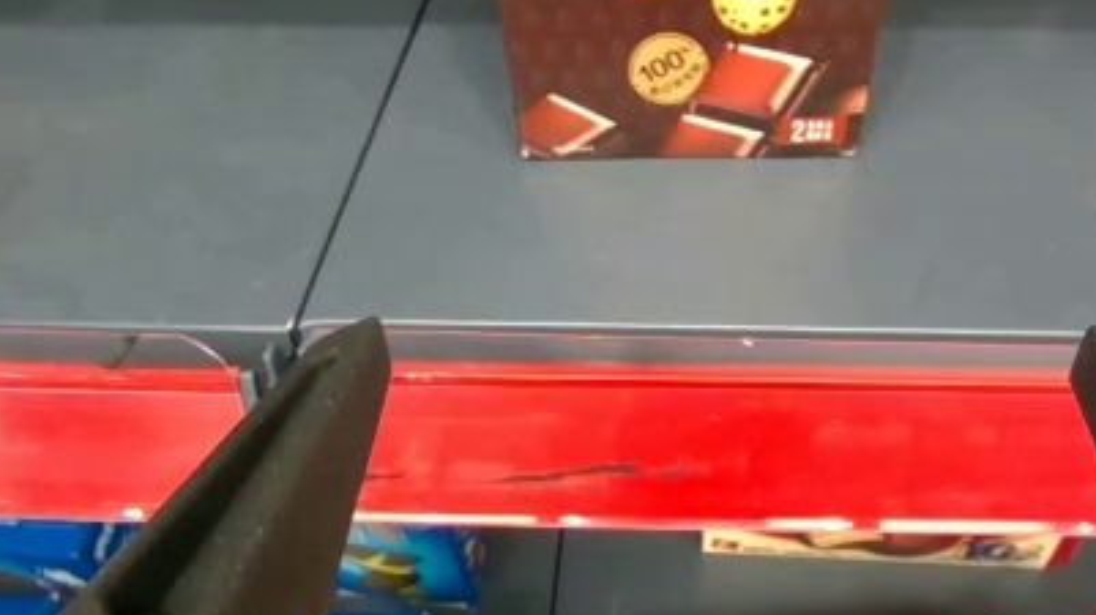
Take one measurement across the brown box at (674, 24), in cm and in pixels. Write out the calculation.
Actual size ≈ 9.2 cm
Endpoints: (504, 24), (881, 24)
Apparent size = 881 − 504 = 377 px
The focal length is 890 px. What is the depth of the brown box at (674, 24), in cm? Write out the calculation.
Distance from the camera = focal length × actual size / apparent size = 890 × 9.2 / 377 = 21.7 cm
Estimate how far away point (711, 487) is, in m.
0.220
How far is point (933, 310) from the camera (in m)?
0.209
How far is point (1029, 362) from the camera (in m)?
0.204
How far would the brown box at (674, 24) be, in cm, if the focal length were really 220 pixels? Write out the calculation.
Distance from the camera = focal length × actual size / apparent size = 220 × 9.2 / 377 = 5.4 cm
